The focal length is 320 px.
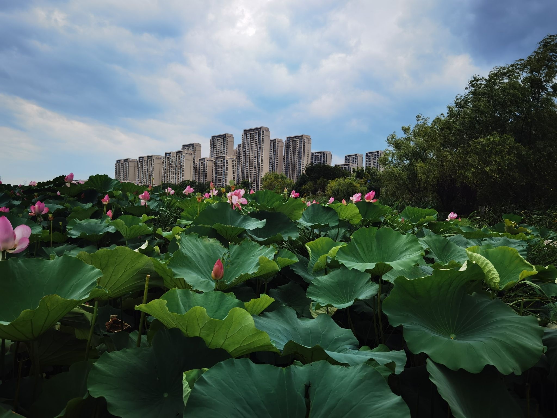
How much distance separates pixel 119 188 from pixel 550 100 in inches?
792

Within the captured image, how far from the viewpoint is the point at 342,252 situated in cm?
122

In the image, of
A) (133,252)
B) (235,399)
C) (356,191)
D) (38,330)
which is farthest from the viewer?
(356,191)

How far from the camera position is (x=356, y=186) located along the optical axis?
24.2 meters

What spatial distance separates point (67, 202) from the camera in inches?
117

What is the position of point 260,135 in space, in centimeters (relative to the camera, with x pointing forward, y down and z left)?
(7969, -1829, 450)

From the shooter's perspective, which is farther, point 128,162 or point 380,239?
point 128,162

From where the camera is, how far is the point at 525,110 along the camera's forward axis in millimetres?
15602

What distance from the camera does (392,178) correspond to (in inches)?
835

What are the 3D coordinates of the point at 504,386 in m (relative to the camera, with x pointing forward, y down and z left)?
(0.77, 0.42, -0.54)

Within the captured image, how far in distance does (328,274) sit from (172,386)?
2.18ft

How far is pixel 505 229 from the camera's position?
256 cm

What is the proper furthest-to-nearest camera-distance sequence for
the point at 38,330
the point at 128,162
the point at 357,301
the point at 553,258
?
the point at 128,162
the point at 553,258
the point at 357,301
the point at 38,330

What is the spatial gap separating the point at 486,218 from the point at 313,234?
785 cm

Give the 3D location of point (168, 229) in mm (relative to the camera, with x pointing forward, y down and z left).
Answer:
(2559, 166, 878)

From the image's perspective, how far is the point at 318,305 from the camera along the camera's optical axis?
3.68 feet

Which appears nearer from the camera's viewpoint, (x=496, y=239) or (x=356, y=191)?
(x=496, y=239)

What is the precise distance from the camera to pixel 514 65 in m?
17.0

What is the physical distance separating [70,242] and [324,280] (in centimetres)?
178

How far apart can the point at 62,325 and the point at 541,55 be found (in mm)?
21844

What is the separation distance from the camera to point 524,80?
16.4 meters

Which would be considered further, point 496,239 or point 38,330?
point 496,239

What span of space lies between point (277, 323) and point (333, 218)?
997mm
